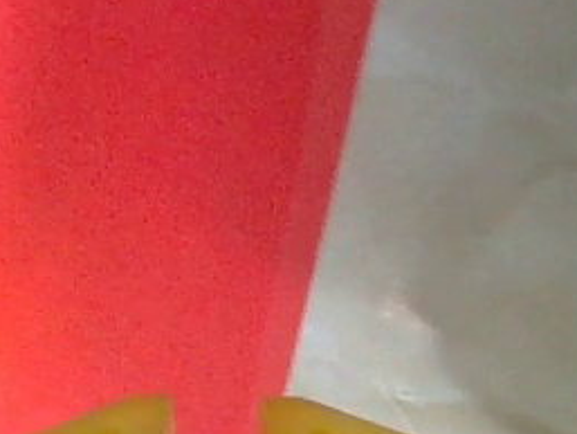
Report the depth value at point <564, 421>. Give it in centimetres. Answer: 9.7 cm
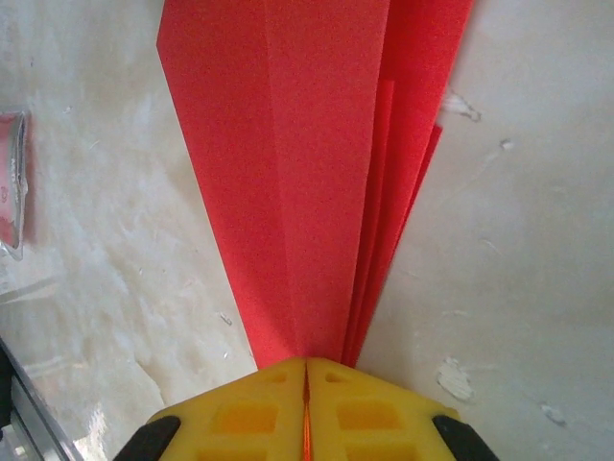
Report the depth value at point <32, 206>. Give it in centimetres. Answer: 22.2 cm
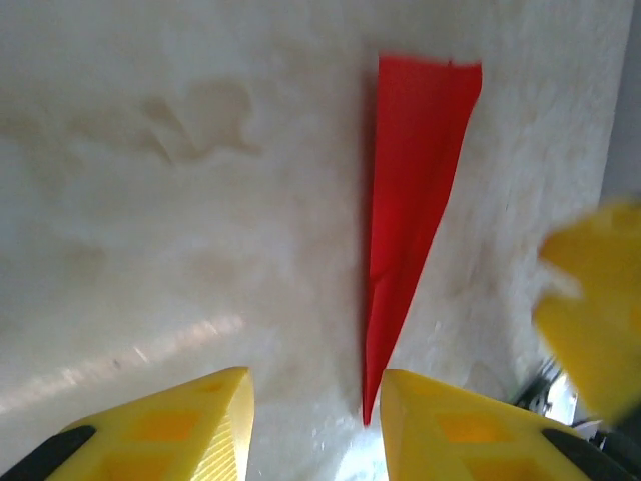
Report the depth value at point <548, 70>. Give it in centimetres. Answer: 33.0 cm
